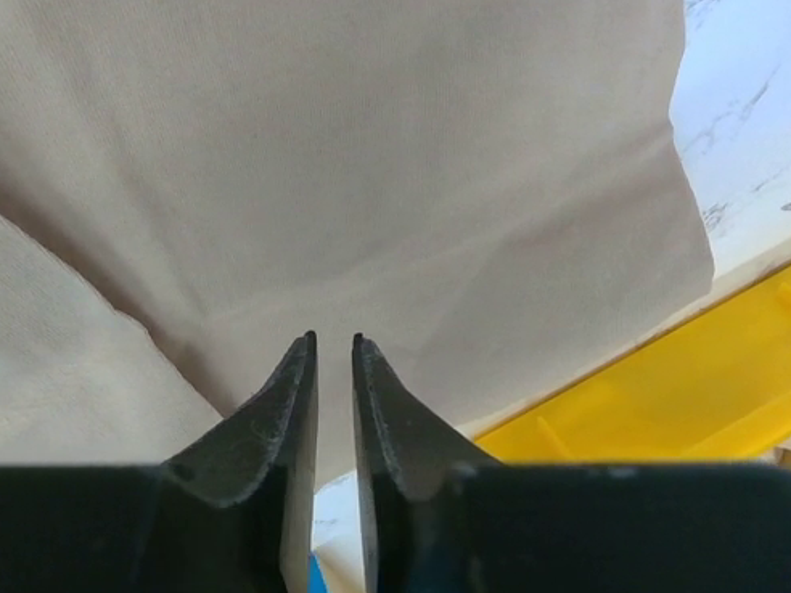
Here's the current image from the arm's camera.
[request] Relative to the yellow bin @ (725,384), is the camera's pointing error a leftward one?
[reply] yes
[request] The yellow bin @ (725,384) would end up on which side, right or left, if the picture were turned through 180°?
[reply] left
